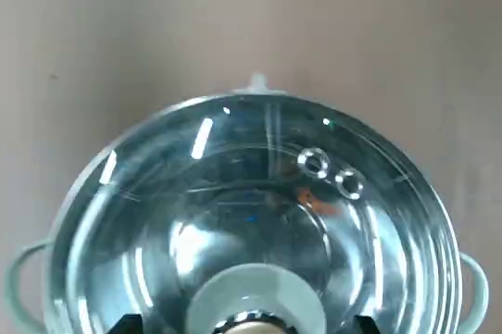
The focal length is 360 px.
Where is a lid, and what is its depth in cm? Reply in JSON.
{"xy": [272, 188], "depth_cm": 27.4}
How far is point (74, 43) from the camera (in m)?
0.314
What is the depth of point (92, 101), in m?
0.321
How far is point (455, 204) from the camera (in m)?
0.351
